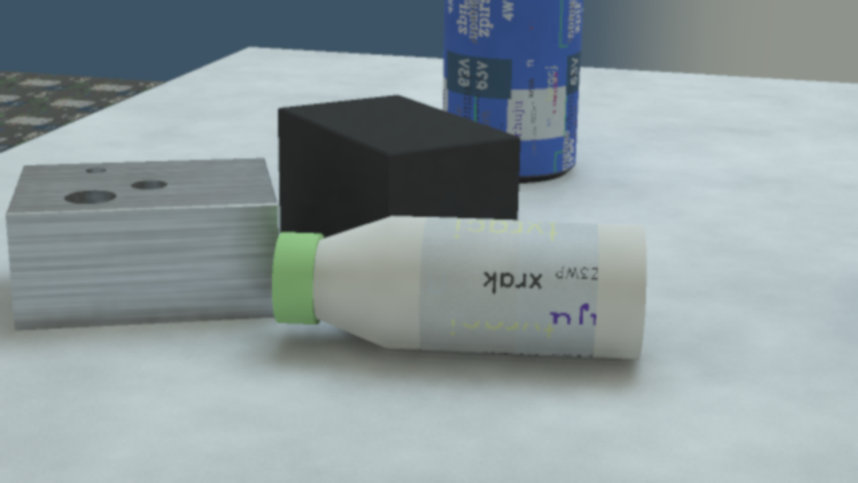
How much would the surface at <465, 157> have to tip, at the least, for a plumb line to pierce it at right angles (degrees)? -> 90
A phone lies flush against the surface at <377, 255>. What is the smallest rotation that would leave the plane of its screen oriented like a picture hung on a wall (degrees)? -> 40
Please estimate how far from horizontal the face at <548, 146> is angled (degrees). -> 90
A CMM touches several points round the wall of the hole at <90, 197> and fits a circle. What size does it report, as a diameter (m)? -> 0.018
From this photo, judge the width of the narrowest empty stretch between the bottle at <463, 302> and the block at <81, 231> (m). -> 0.007
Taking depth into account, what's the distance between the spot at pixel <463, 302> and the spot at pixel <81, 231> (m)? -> 0.132
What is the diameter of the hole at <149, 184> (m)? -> 0.013
